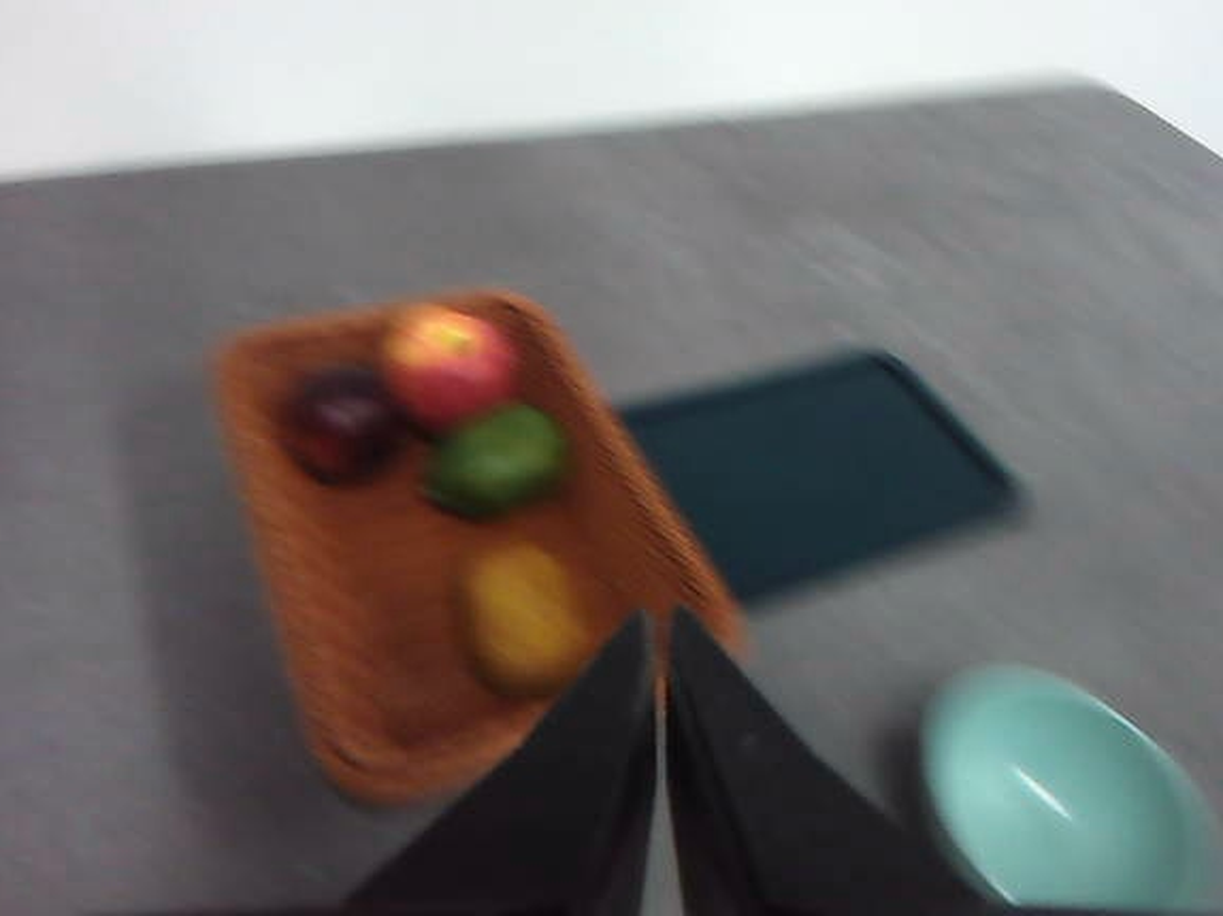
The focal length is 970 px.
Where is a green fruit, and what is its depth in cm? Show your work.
Pixel: (506, 456)
Endpoints: (427, 494), (562, 431)
Size in the image = sqrt((562 - 427)**2 + (494 - 431)**2) = 149 px
Physical size ~ 8.0 cm
Depth = focal length * physical size / size in the image = 970 * 8.0 / 149 = 52.1 cm
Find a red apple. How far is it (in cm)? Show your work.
Pixel: (448, 363)
Endpoints: (390, 389), (502, 332)
Size in the image = sqrt((502 - 390)**2 + (389 - 332)**2) = 126 px
Physical size ~ 7.1 cm
Depth = focal length * physical size / size in the image = 970 * 7.1 / 126 = 54.7 cm
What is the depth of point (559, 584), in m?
0.472
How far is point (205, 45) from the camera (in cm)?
72.5
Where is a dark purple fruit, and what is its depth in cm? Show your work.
Pixel: (339, 424)
Endpoints: (310, 375), (370, 473)
Size in the image = sqrt((370 - 310)**2 + (473 - 375)**2) = 115 px
Physical size ~ 6.2 cm
Depth = focal length * physical size / size in the image = 970 * 6.2 / 115 = 52.3 cm
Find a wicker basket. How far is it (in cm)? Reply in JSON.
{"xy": [359, 563], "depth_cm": 51.1}
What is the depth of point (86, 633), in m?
0.470
